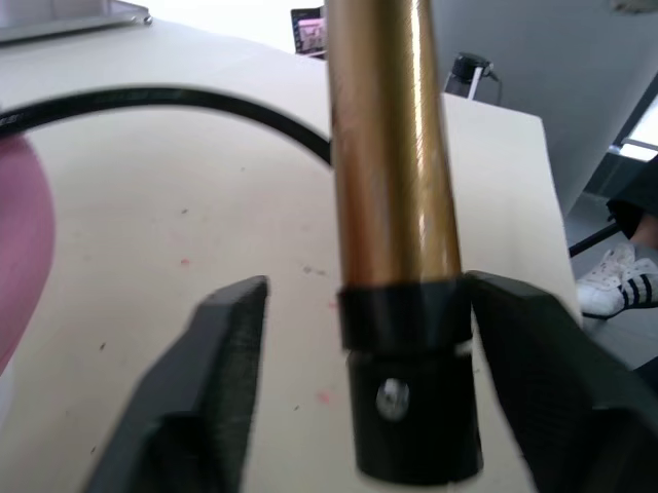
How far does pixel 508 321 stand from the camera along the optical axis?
3.16 inches

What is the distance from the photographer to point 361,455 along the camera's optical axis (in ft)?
0.277

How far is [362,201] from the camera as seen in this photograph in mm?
88

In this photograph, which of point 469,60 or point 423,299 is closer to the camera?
point 423,299

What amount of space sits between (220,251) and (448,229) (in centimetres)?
15.7

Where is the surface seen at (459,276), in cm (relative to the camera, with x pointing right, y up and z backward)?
(2.8, -0.7, -8.7)

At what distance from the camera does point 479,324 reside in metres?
0.093

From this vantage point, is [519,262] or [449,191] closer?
[449,191]

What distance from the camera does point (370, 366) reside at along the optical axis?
0.083m

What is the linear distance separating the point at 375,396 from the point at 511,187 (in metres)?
0.306

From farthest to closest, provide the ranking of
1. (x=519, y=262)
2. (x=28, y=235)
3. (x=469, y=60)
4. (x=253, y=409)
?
(x=469, y=60) → (x=519, y=262) → (x=28, y=235) → (x=253, y=409)

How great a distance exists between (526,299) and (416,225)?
2.6 centimetres

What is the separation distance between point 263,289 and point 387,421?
4.1 centimetres

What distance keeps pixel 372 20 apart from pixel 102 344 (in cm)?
15.4

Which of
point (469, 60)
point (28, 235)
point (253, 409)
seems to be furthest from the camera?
point (469, 60)

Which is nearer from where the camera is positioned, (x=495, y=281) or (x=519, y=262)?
(x=495, y=281)

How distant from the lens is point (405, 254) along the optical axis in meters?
0.083

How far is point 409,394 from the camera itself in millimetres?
79

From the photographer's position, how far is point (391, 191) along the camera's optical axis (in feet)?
0.283

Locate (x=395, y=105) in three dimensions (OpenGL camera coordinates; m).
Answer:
(0.015, 0.033, -0.096)

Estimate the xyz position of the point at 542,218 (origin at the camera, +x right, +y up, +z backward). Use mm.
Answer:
(159, 20, -304)

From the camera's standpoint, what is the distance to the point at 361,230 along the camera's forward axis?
0.286 feet
